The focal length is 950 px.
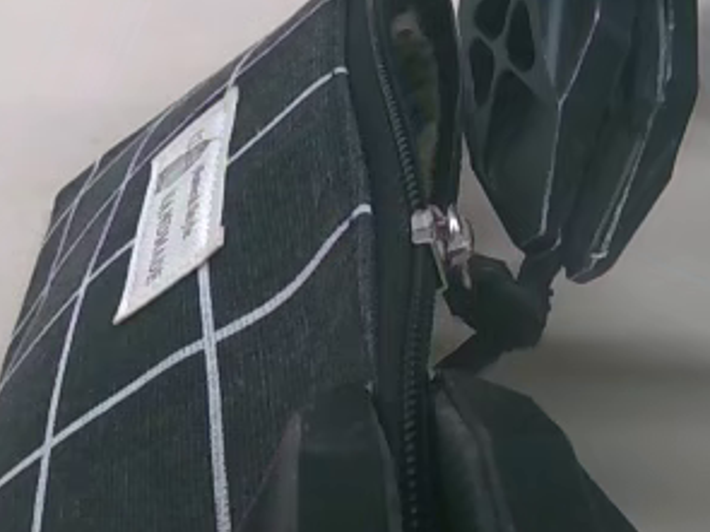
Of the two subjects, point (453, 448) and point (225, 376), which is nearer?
point (453, 448)

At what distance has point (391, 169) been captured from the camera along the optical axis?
0.426 ft

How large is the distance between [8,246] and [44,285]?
7.2 cm

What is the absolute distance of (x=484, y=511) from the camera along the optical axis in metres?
0.069

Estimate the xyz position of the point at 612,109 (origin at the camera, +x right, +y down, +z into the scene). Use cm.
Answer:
(3.6, -2.2, 13.8)

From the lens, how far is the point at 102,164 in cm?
22.4

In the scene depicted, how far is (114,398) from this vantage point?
0.144 metres

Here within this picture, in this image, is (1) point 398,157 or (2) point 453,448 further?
(1) point 398,157

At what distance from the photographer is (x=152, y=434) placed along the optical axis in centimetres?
13.1

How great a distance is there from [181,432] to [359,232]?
3.6cm

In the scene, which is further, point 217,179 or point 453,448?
point 217,179

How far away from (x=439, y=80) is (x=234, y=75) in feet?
0.164

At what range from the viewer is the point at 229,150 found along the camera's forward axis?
0.545ft

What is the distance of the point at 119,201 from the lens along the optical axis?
0.648 ft

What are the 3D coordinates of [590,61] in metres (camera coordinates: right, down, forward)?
(0.033, -0.029, 0.139)

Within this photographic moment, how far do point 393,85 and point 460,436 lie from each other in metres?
0.076

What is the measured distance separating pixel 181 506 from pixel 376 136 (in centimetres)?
5.8

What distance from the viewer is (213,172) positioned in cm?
16.7

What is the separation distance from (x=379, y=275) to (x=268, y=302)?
2.3 centimetres

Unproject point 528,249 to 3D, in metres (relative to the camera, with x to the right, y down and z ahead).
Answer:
(0.026, -0.002, 0.146)

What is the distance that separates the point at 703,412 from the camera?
0.663 feet
